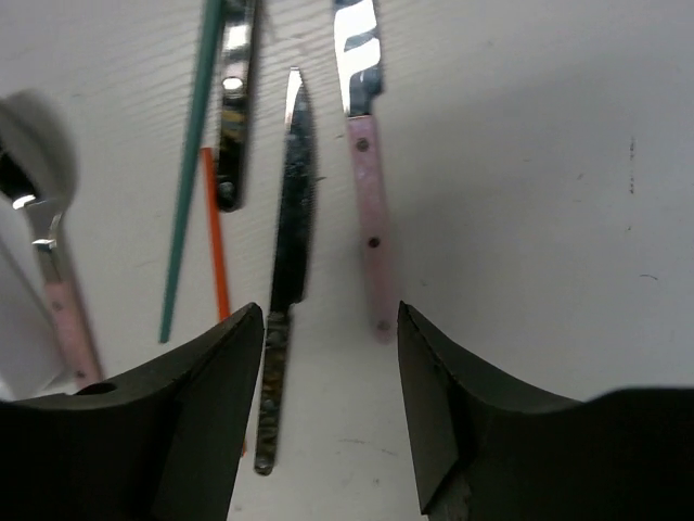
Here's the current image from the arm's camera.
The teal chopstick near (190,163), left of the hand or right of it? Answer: left
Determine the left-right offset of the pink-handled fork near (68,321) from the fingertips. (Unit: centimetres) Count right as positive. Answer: -14.7
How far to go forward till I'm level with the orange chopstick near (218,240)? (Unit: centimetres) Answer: 6.4
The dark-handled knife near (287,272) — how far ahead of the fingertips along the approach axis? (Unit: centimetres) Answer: 5.4
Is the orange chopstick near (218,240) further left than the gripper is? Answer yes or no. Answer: Yes
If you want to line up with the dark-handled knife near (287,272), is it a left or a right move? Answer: left
